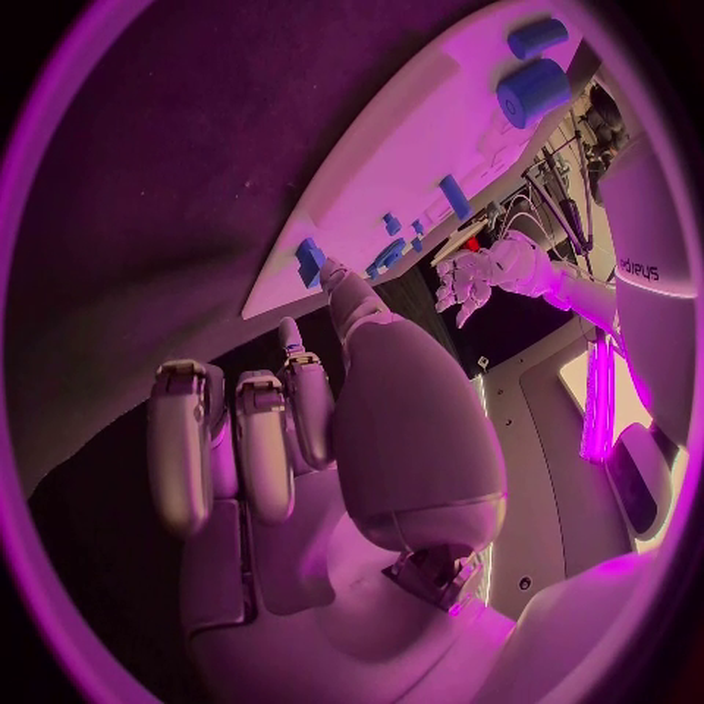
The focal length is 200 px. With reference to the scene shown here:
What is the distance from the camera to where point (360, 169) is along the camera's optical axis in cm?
8.6

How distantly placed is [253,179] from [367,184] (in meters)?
0.064

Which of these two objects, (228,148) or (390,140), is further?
(390,140)

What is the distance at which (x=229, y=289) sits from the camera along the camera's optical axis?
13.4cm

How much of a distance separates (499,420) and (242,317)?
2.702 m

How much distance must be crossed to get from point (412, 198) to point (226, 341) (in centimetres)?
22.8

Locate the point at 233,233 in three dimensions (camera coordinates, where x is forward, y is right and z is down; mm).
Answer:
(94, -64, -54)

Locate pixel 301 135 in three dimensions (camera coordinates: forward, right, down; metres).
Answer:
(0.070, -0.021, -0.081)

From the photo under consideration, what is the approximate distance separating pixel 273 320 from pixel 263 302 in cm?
8.2

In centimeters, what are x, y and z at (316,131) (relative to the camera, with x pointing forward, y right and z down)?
(7.2, -1.4, -8.5)

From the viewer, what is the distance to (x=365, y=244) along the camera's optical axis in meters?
0.225

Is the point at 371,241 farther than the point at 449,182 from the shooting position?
Yes

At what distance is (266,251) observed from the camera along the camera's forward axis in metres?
0.129

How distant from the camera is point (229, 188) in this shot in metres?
0.069

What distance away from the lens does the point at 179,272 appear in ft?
0.273

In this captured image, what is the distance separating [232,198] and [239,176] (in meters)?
0.011

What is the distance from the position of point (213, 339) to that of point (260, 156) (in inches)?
6.20

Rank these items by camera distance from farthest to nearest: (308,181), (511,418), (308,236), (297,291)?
(511,418) → (297,291) → (308,236) → (308,181)

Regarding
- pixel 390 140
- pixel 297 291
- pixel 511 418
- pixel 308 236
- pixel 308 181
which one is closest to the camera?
pixel 390 140

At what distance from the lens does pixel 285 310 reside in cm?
26.3

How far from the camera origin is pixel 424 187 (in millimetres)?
143

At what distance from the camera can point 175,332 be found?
0.118 meters

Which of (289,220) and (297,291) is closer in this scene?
(289,220)
